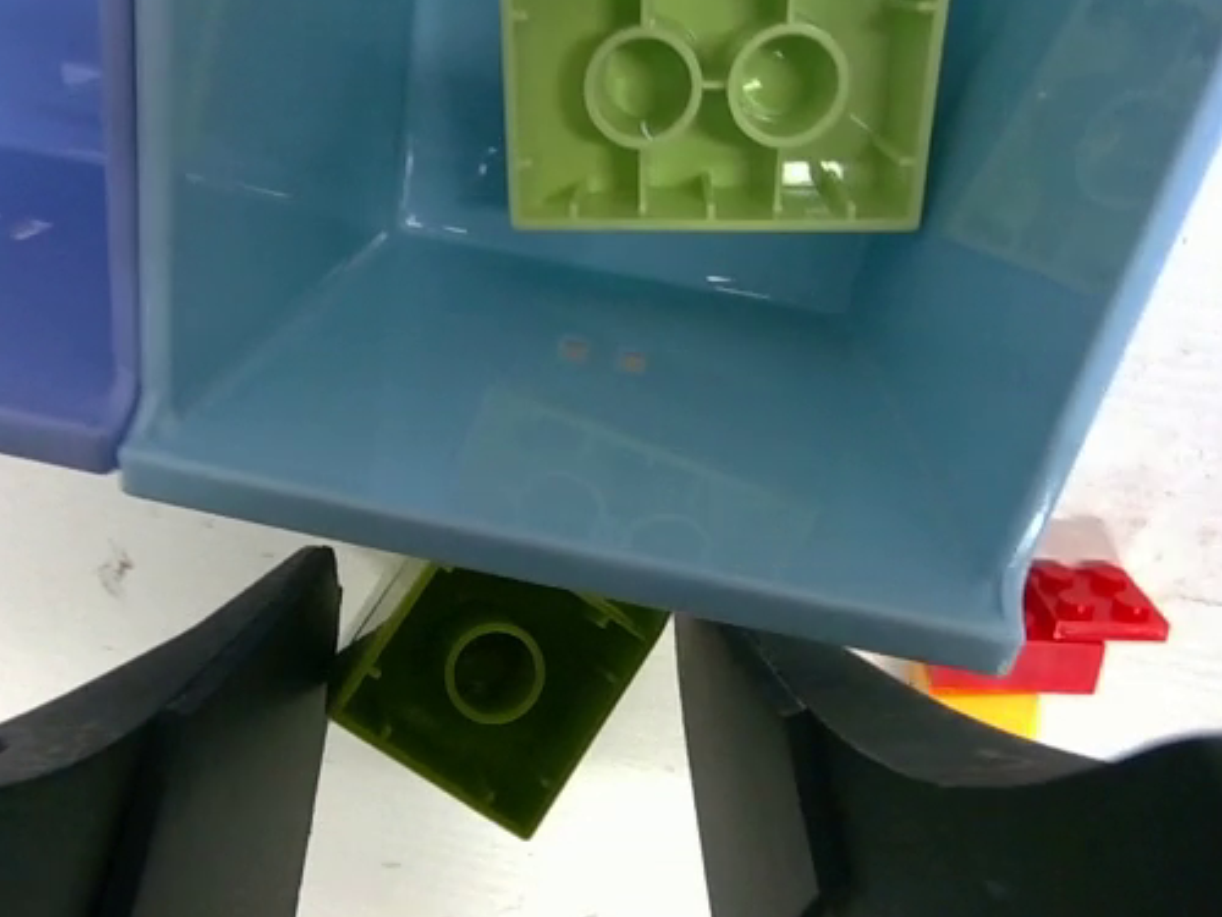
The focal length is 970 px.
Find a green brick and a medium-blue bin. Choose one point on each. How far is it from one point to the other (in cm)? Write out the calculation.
Green brick: at (709, 81), depth ≈ 10.8 cm
Medium-blue bin: at (812, 436), depth ≈ 9.9 cm
Offset across the image ≈ 4.1 cm
Depth offset = 10.8 − 9.9 = 0.9 cm
Straight-line distance = √(offset across the image² + depth offset²) = √(4.1² + 0.9²) = 4.2 cm
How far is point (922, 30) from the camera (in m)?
0.101
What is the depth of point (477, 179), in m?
0.136
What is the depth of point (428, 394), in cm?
9.5
